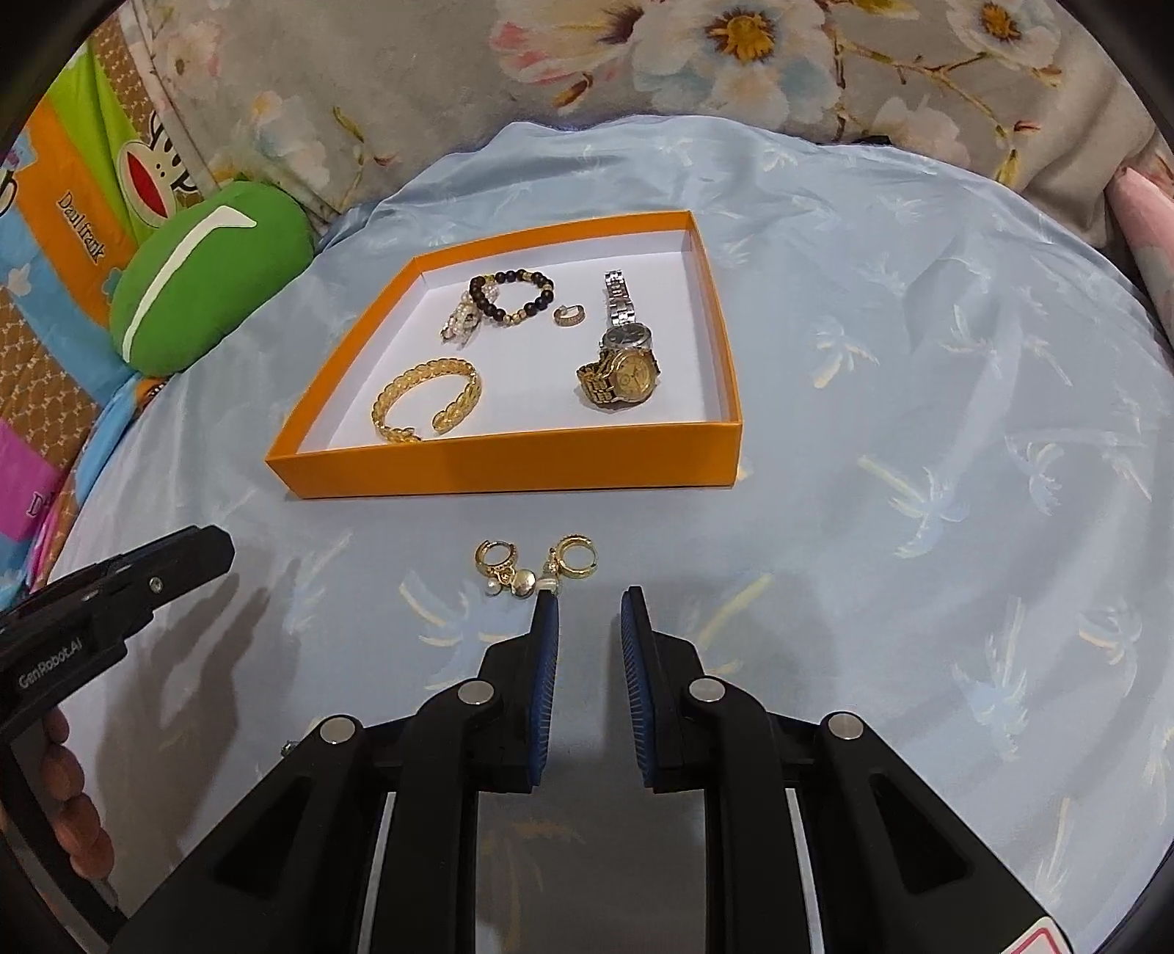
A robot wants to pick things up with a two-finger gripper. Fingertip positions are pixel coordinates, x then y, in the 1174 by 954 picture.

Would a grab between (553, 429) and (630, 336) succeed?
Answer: Yes

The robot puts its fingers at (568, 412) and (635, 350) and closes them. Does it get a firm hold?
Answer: Yes

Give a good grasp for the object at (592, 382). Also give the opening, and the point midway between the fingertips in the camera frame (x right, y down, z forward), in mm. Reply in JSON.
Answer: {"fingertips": [[592, 339], [632, 435]], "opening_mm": 71, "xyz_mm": [9, -50, 195]}

